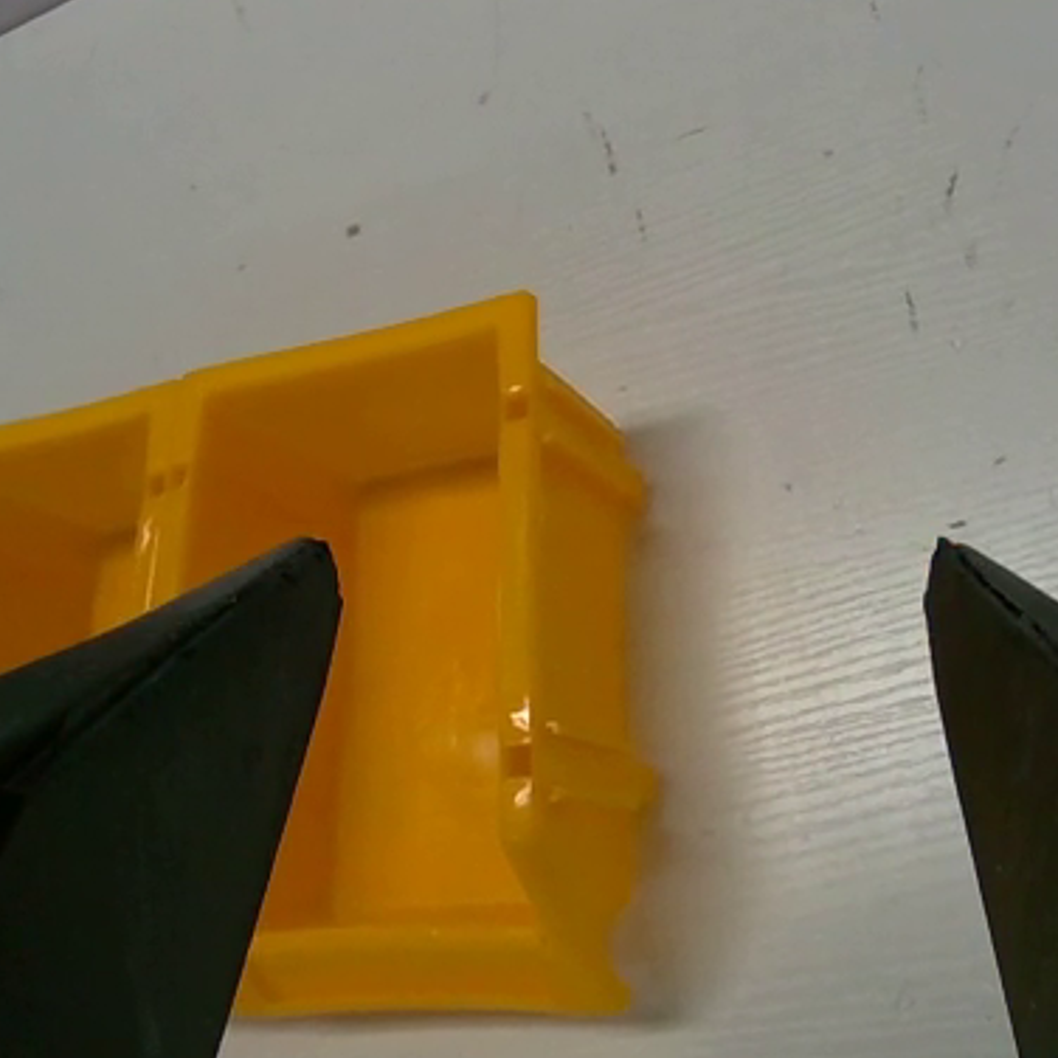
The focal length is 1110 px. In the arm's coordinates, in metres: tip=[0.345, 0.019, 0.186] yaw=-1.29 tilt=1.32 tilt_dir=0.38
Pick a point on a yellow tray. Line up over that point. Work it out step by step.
Yellow tray: at (460, 845)
Going straight down, the gripper lands at: (893, 750)
Gap right in the image ≈ -0.131 m
Gap up in the image ≈ -0.022 m
Image right, in the arm's axes = (cos(yaw), sin(yaw)) = (cos(-1.29), sin(-1.29)) = (0.277, -0.961)
Image up, in the arm's axes = (-sin(yaw), cos(yaw)) = (0.961, 0.277)
Move = gap right * image right + gap up * image up = -0.131 * (0.277, -0.961) + (-0.022) * (0.961, 0.277) = (-0.057, 0.120) m
Goal = tip + move = (0.345, 0.019) + (-0.057, 0.120) = (0.288, 0.139) m
Distance to move = sqrt((-0.057)^2 + 0.120^2) = 0.133 m
Lined up before moving (within 0.02 m)? 0.133 >= 0.02, so no
